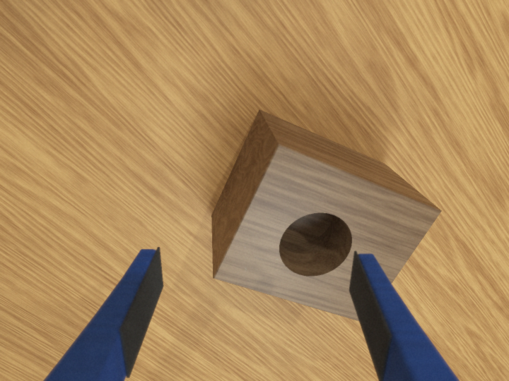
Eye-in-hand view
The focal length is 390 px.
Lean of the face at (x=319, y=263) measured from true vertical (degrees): 0
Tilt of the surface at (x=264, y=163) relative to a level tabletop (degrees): 90
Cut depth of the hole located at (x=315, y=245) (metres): 0.030
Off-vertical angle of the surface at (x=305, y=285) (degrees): 90
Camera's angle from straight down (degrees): 25
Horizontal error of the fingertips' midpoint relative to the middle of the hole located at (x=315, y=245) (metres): 0.041
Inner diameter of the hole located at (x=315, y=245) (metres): 0.035
